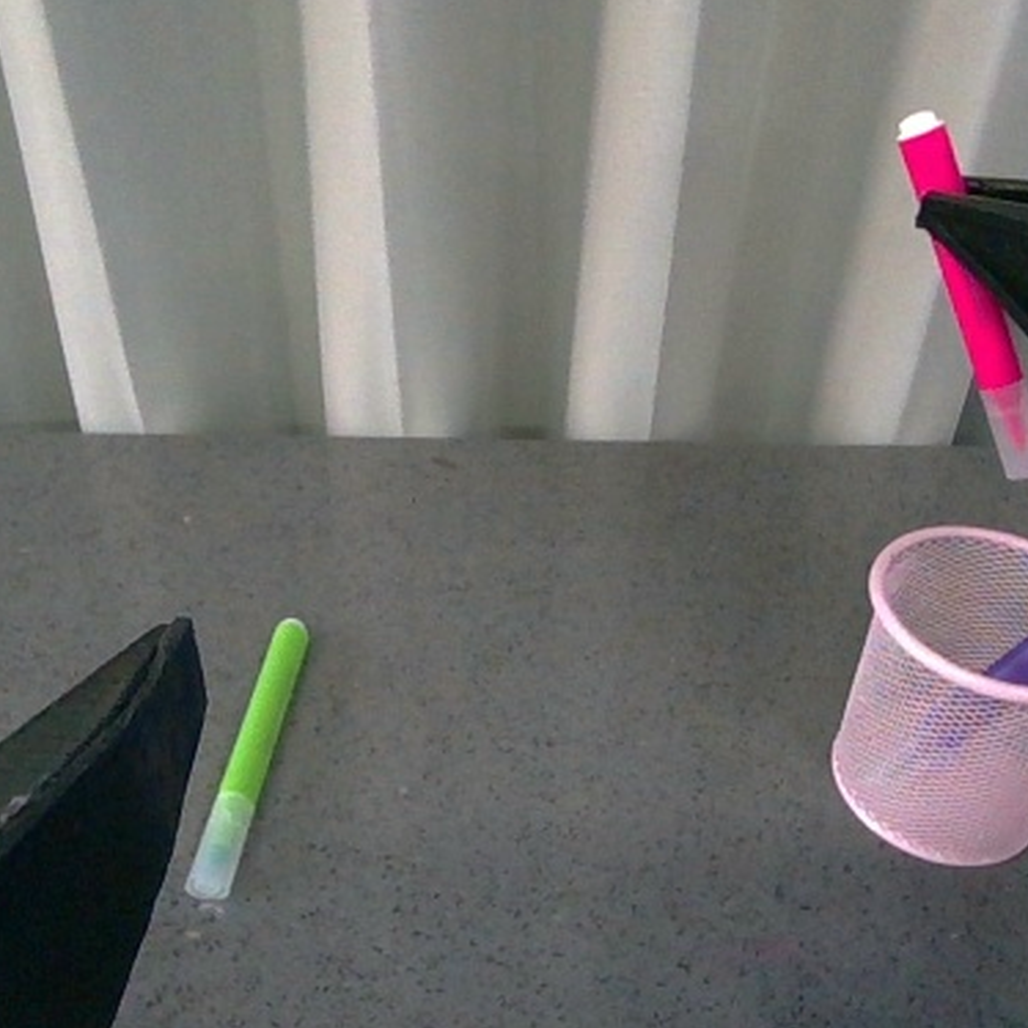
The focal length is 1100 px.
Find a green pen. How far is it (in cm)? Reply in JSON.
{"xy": [240, 792], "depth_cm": 41.0}
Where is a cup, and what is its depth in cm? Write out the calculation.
Location: (949, 754)
Edge pixels: (931, 858), (1000, 535)
Span in the image = √((1000 - 931)² + (858 - 535)²) = 330 px
True span ≈ 12.5 cm
Depth = focal length × true span / span in the image = 1100 × 12.5 / 330 = 41.7 cm
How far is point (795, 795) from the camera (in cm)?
43.4
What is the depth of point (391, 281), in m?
0.585
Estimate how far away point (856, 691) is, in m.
0.420
